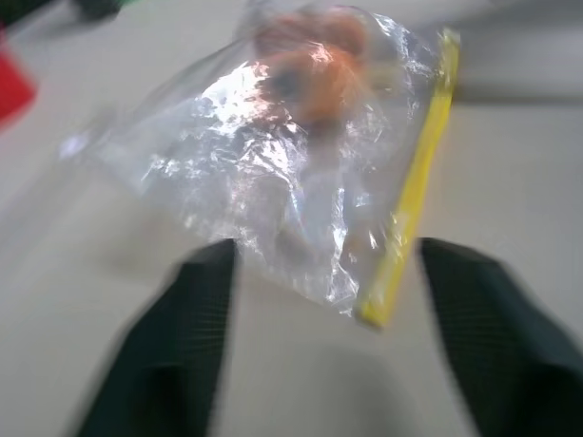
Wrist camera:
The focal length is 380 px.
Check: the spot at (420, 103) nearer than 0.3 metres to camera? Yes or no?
yes
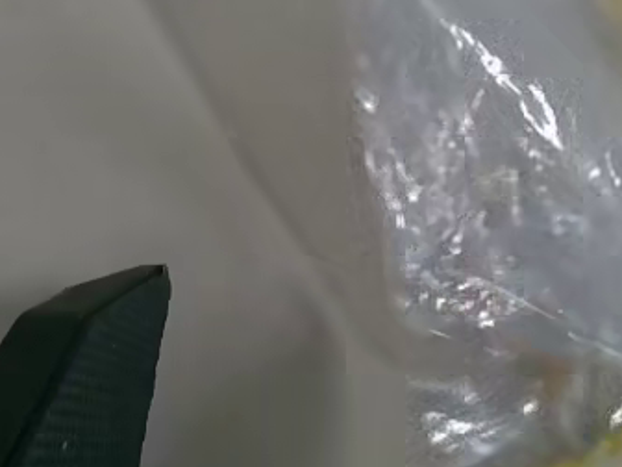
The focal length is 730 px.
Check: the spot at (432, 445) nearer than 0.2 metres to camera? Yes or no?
yes
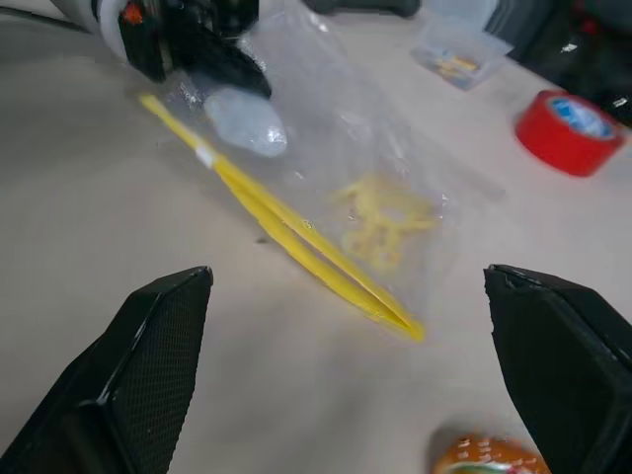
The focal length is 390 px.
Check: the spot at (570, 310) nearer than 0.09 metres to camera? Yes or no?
yes
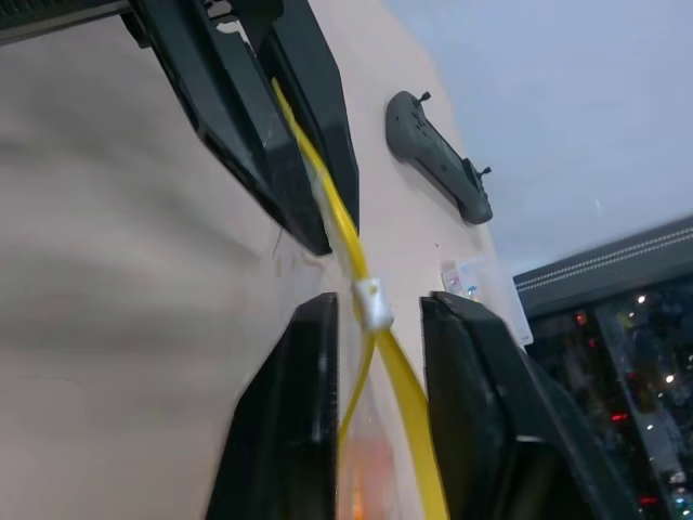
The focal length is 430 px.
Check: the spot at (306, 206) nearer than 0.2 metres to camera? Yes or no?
yes
